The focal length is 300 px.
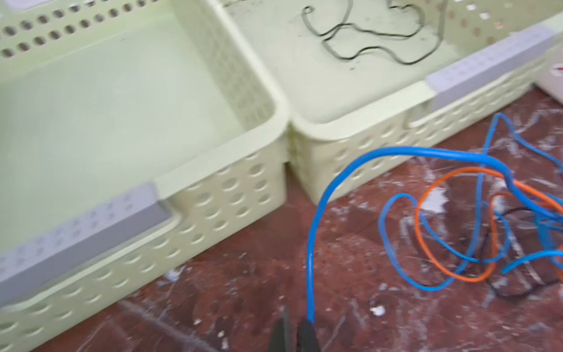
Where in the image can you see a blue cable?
[309, 280]

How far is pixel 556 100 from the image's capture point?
0.742 feet

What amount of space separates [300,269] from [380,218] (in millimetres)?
61

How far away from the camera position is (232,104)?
9.69 inches

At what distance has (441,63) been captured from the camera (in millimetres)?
259

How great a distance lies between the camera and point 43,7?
286mm

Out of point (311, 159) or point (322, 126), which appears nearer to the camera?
point (322, 126)

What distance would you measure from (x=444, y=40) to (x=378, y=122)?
0.684 feet

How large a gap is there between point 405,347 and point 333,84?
188mm

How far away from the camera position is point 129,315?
0.590ft

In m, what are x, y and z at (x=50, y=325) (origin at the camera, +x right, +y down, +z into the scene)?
(-0.118, 0.072, 0.162)

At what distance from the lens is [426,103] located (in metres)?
0.139

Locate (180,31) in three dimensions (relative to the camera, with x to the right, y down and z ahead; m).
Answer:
(-0.105, -0.143, 0.317)

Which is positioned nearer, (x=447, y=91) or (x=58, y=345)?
(x=447, y=91)

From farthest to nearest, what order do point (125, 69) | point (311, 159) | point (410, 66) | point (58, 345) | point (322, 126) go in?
point (125, 69), point (410, 66), point (58, 345), point (311, 159), point (322, 126)

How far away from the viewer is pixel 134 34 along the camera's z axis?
324 mm

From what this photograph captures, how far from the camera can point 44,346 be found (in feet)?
0.578

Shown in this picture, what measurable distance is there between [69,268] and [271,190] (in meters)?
0.098
